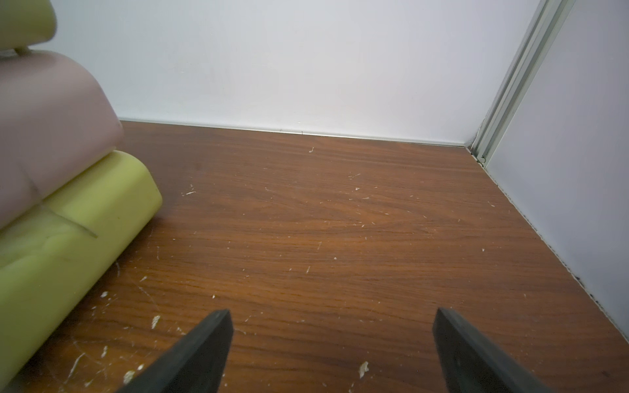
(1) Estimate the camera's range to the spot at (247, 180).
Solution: 33.4 centimeters
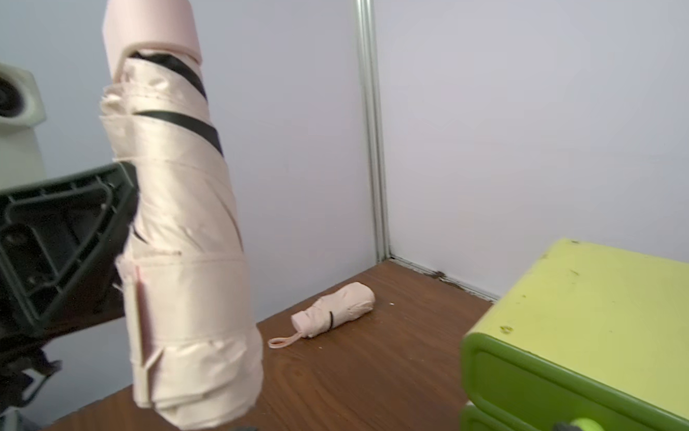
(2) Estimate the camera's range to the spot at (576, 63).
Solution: 48.3 centimeters
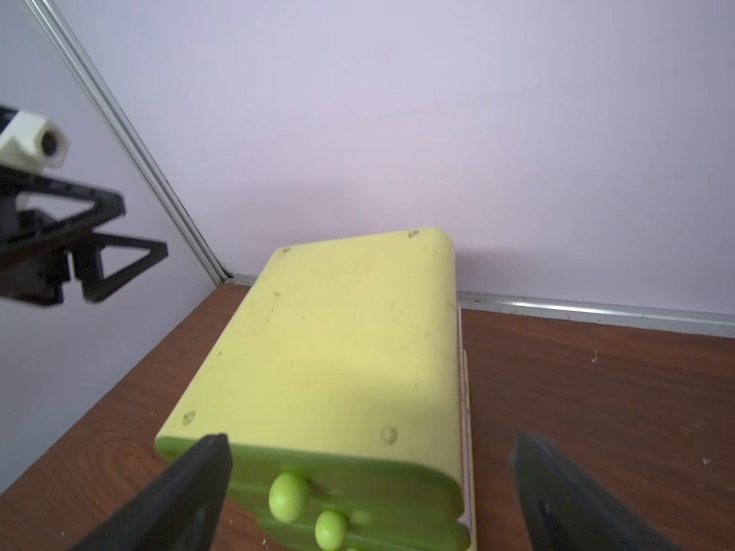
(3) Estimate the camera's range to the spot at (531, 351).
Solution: 42.5 centimeters
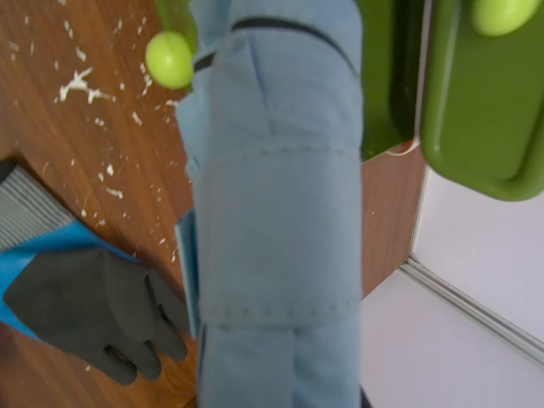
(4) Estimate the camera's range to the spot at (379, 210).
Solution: 56.0 centimeters
